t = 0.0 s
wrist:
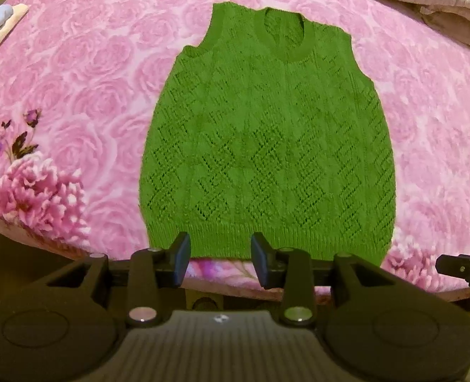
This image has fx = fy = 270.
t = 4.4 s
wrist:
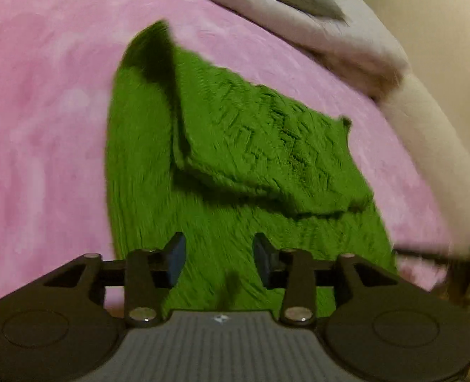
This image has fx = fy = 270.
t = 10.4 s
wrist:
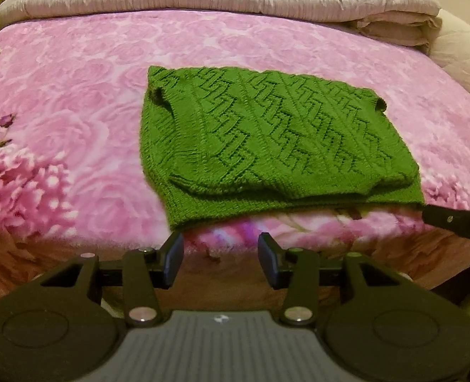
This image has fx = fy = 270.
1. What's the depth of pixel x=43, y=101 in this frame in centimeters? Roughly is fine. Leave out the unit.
36
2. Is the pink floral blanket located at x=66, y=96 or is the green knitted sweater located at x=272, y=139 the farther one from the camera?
pink floral blanket
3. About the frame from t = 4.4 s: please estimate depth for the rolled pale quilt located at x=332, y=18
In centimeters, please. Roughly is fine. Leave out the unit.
79
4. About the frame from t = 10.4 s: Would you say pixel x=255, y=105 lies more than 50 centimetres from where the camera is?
Nope.
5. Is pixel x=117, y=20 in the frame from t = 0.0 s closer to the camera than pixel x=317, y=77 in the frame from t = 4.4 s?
Yep.
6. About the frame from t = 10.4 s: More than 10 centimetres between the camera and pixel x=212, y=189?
Yep.
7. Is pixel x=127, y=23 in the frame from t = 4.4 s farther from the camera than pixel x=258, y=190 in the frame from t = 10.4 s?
Yep.
